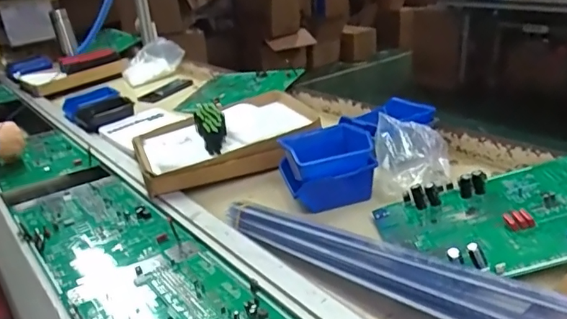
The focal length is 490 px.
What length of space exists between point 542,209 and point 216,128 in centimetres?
52.9

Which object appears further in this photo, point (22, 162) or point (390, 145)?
point (22, 162)

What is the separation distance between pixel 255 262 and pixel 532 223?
1.118ft

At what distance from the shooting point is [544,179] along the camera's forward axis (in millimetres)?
662

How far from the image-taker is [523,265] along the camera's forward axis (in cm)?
54.0

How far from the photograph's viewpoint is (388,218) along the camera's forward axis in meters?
0.692

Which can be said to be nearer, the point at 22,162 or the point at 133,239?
the point at 133,239

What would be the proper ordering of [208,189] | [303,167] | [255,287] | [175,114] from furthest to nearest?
[175,114]
[208,189]
[303,167]
[255,287]

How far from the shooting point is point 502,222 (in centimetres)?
60.7

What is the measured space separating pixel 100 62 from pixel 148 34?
79.4 cm

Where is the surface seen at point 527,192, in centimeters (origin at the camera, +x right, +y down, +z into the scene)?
(32.2, 4.4, 64.8)

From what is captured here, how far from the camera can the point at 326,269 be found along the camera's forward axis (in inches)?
22.48

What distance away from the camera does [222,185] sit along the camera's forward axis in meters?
0.892

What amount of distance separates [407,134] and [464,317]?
353 millimetres

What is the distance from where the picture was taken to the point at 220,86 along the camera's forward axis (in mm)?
1382

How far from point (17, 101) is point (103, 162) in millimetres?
945

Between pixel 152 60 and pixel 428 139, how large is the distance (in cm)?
132.1

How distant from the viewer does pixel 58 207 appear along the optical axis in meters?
0.864

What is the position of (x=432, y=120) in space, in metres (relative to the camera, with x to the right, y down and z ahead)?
(0.253, -0.067, 0.835)

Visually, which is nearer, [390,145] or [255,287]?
[255,287]

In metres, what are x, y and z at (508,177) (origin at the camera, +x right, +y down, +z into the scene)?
(0.313, 0.025, 0.683)

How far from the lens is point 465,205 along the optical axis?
26.46 inches

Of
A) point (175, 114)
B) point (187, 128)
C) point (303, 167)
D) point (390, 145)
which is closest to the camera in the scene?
point (303, 167)
